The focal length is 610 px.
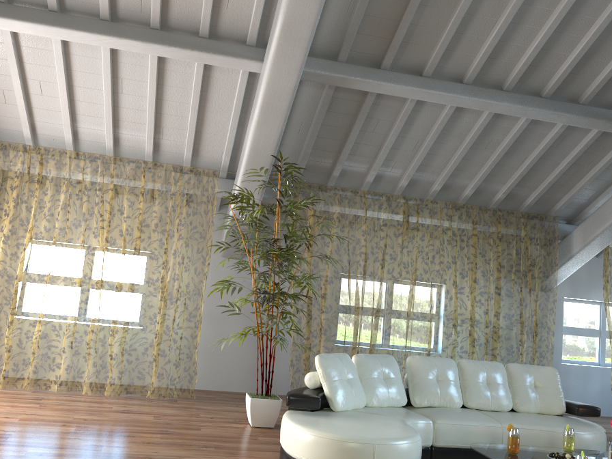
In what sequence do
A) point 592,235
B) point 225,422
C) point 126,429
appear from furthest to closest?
point 592,235 > point 225,422 > point 126,429

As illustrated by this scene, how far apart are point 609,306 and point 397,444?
1134 centimetres

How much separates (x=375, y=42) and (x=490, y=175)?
8.40 ft

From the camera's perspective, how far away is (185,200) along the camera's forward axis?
1323cm

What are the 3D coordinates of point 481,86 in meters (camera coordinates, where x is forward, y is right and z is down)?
(6.06, 1.75, -1.42)

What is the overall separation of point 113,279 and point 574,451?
37.1 feet

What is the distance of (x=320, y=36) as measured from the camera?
18.0ft

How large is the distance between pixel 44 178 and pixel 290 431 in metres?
12.4

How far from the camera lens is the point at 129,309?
18.9 m

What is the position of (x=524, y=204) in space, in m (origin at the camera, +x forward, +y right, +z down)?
(7.75, 2.77, -0.32)

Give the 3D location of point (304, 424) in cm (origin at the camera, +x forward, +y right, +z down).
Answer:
(392, -1, 126)

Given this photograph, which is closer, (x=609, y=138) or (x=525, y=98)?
(x=525, y=98)

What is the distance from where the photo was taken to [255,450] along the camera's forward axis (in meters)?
4.65

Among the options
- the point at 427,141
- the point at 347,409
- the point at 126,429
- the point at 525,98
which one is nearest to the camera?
the point at 347,409

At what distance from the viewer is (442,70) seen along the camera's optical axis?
19.2ft

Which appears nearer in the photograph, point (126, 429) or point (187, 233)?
point (126, 429)

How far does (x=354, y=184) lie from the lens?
738 centimetres

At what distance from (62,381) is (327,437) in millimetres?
11038

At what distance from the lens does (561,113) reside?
6044 mm

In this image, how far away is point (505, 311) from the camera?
12570 mm

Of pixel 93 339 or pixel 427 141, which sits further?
pixel 93 339

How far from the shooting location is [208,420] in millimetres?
5615

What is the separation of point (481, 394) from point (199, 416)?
8.49 feet
